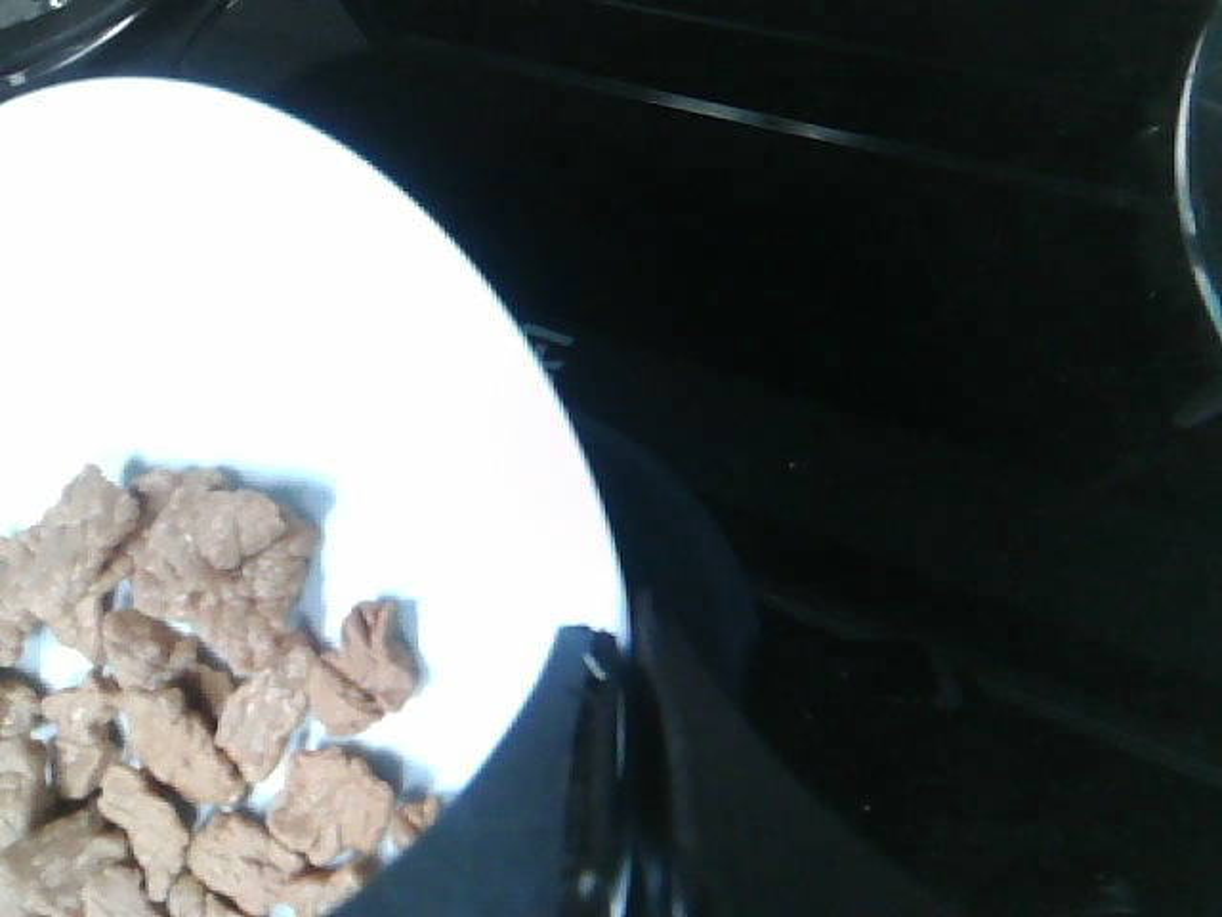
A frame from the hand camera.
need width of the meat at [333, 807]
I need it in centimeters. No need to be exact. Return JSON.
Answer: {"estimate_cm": 2}
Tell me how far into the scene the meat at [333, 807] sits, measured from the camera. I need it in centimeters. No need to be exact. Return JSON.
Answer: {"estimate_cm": 15}
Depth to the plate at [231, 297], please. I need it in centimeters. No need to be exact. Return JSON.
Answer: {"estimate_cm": 15}
